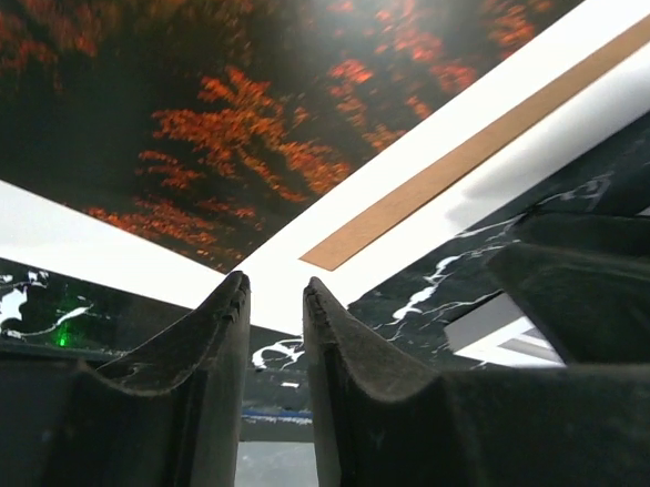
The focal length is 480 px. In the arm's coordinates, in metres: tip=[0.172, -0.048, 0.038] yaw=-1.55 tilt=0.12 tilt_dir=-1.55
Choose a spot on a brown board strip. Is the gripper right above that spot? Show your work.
Brown board strip: pixel (461, 160)
Spot straight below the gripper: (267, 226)
Error right in the image ≈ 0.062 m
Error up in the image ≈ 0.025 m
Image right, in the arm's axes = (cos(yaw), sin(yaw)) = (cos(-1.55), sin(-1.55)) = (0.021, -1.000)
Image up, in the arm's axes = (-sin(yaw), cos(yaw)) = (1.000, 0.021)
Move = error right × image right + error up × image up = 0.062 × (0.021, -1.000) + 0.025 × (1.000, 0.021) = (0.026, -0.061) m
Goal = tip + move = (0.172, -0.048) + (0.026, -0.061) = (0.198, -0.109) m
Length of the move = √(0.026² + (-0.061)²) = 0.066 m
Lined up (within 0.02 m)? 0.066 ≥ 0.02, so no
